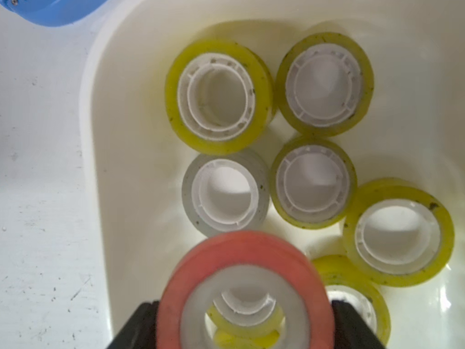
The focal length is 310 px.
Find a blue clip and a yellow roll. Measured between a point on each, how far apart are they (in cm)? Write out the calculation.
Blue clip: pixel (51, 2), depth ≈ 16.6 cm
Yellow roll: pixel (402, 267), depth ≈ 14.5 cm
Offset in the image plane ≈ 22.0 cm
Depth offset = 16.6 - 14.5 = 2.1 cm
Straight-line distance = √(offset in the image plane² + depth offset²) = √(22.0² + 2.1²) = 22.1 cm
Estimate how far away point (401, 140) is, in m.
0.156
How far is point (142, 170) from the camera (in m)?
0.146
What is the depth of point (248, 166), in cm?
15.6
